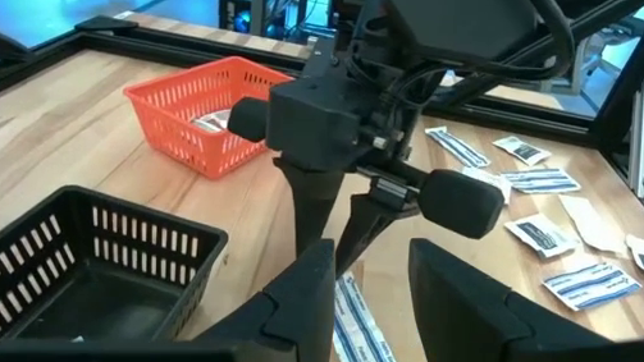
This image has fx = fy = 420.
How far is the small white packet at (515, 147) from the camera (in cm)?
52.0
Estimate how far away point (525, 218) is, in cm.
41.7
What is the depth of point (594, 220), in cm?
43.6
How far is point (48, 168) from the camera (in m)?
0.36
